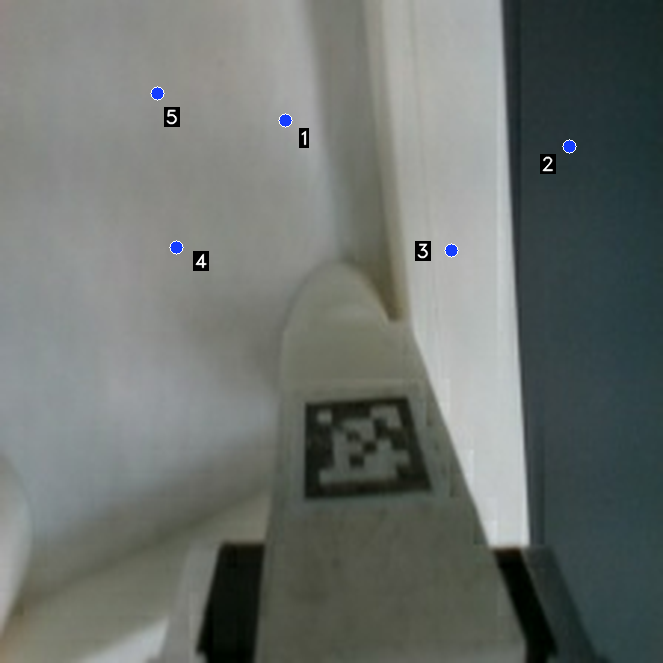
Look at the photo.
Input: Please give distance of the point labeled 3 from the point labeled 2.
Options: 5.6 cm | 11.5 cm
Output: 5.6 cm
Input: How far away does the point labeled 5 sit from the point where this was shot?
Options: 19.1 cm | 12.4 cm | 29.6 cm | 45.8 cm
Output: 12.4 cm
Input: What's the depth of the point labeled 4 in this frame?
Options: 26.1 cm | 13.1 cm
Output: 13.1 cm
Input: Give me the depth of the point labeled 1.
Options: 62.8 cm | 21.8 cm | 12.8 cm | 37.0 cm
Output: 12.8 cm
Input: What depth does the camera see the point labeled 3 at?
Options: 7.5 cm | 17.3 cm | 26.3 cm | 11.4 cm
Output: 11.4 cm
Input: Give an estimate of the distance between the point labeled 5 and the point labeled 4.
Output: 2.3 cm
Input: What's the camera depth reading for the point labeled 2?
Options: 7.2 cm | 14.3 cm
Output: 14.3 cm
